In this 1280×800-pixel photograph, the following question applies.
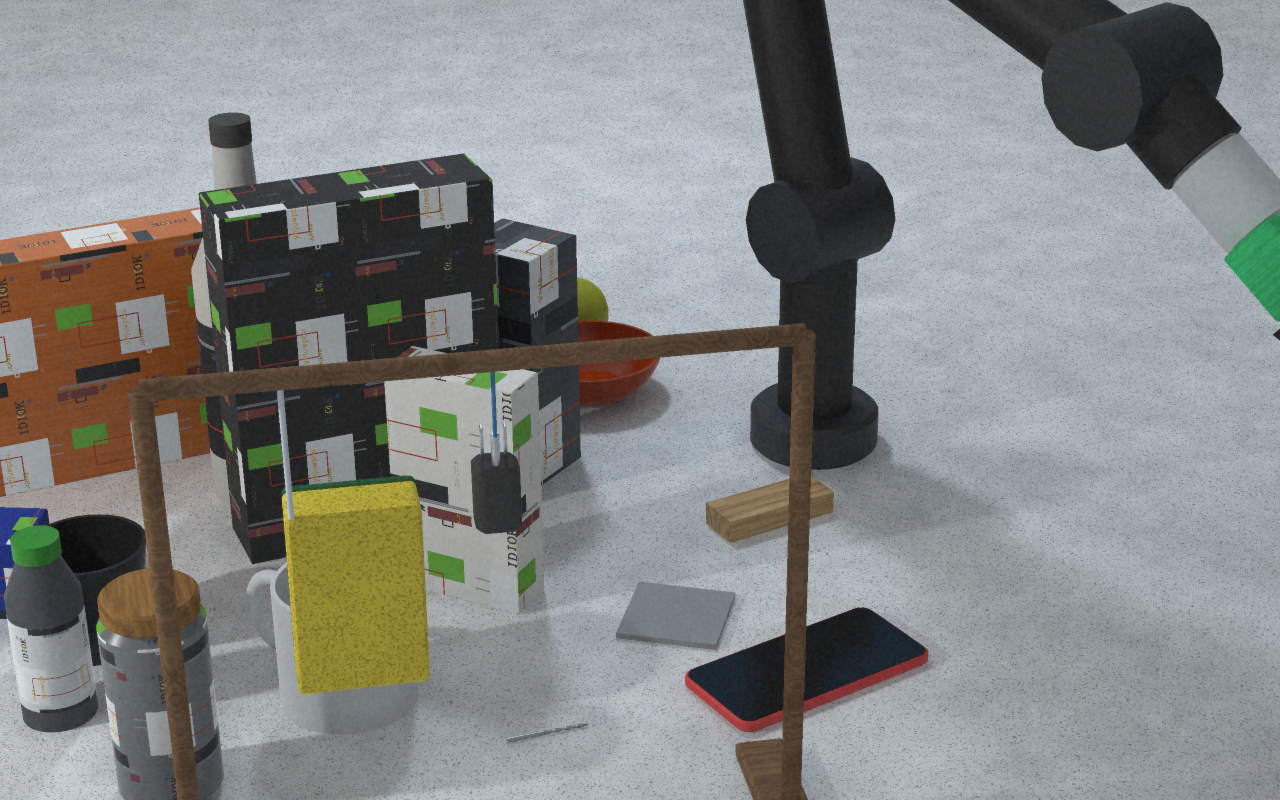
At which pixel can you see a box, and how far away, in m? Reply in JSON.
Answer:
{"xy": [337, 304], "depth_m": 1.532}

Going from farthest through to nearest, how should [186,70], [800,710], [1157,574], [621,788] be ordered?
[186,70] > [1157,574] > [621,788] > [800,710]

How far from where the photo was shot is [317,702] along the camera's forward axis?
54.62 inches

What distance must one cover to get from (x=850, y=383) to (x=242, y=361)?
0.489m

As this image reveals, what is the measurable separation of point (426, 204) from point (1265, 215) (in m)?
0.570

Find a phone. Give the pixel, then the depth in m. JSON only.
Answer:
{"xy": [831, 668], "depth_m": 1.446}

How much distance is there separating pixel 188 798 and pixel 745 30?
70.48 inches

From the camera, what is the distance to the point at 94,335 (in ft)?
5.466

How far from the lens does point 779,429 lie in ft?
5.612

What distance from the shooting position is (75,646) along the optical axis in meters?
1.384

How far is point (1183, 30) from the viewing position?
53.79 inches

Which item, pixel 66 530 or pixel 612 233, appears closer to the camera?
pixel 66 530

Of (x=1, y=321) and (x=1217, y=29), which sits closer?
(x=1, y=321)

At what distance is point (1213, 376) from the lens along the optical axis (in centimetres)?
186.7

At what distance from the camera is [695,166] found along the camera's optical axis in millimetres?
2348

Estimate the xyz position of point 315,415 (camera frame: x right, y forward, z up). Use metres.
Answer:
(-0.233, 1.561, -0.011)

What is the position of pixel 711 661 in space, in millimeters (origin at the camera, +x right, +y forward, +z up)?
(48, 1455, -175)

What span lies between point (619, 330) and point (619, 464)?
0.188 metres

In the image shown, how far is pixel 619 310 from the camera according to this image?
78.81 inches
